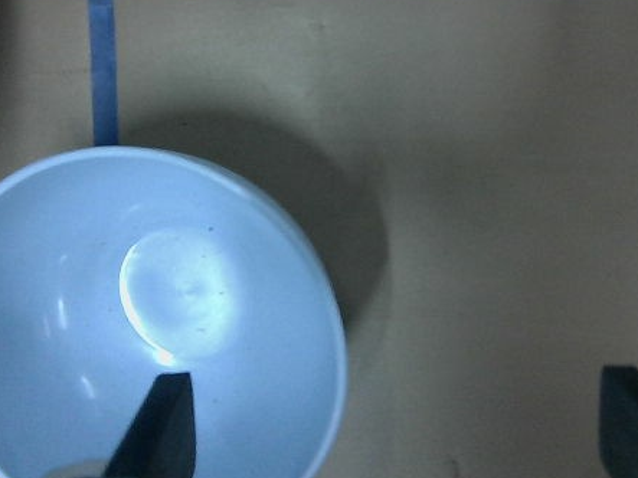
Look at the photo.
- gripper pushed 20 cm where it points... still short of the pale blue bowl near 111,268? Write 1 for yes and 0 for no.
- 0
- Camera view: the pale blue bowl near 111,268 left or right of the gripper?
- For the pale blue bowl near 111,268, it's left.
